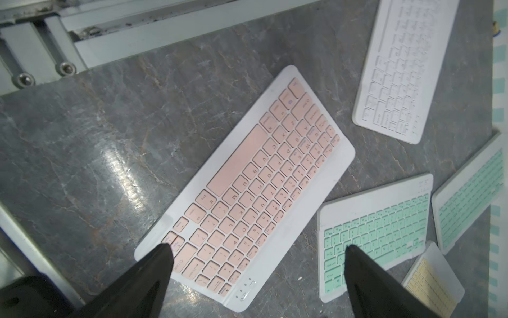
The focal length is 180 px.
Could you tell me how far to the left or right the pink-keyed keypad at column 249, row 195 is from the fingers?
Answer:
7 millimeters left
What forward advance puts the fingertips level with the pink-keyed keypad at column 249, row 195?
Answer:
96 millimeters
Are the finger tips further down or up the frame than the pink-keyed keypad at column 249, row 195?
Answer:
down
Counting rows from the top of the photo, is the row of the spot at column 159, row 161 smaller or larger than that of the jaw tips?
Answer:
smaller
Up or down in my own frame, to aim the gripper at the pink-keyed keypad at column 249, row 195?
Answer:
down
